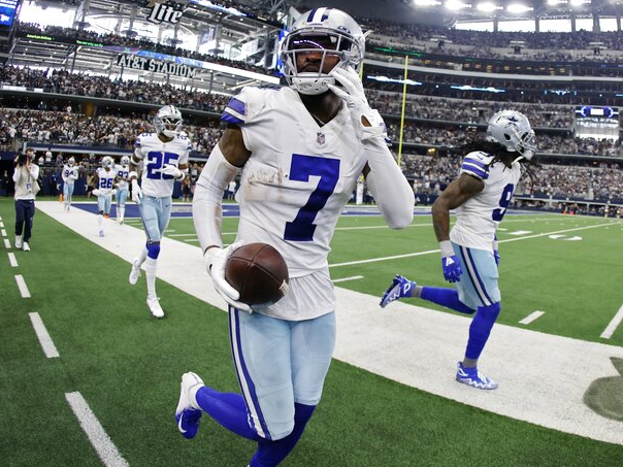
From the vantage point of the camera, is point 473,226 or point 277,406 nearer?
point 277,406

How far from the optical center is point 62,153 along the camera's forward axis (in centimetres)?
3737

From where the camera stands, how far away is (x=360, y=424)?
3732mm

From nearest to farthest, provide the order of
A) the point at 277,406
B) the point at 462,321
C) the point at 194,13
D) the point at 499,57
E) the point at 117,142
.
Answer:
1. the point at 277,406
2. the point at 462,321
3. the point at 117,142
4. the point at 194,13
5. the point at 499,57

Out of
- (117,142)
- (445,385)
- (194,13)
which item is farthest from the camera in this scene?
(194,13)

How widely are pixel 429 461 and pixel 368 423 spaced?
631 mm

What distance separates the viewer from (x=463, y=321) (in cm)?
670

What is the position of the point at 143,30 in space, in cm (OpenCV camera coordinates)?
(-1750, -2161, 5314)

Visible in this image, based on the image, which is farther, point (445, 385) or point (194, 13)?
point (194, 13)

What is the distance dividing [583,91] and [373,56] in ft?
93.2

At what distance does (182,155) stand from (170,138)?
0.29 m

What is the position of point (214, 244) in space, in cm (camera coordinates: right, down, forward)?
(-47, 5, 251)

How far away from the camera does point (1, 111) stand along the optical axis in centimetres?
4027

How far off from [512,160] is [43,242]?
1113cm

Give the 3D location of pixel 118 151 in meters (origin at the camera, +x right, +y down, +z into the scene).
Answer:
(-13.83, -6.08, 37.15)

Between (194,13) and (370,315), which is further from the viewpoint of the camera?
(194,13)

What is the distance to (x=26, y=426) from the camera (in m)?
3.68

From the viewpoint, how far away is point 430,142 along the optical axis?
197ft

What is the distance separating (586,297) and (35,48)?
178 ft

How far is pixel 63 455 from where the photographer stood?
331 cm

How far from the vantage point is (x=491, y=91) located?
63.2 metres

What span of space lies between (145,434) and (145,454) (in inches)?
10.3

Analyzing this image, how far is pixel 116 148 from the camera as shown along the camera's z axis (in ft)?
122
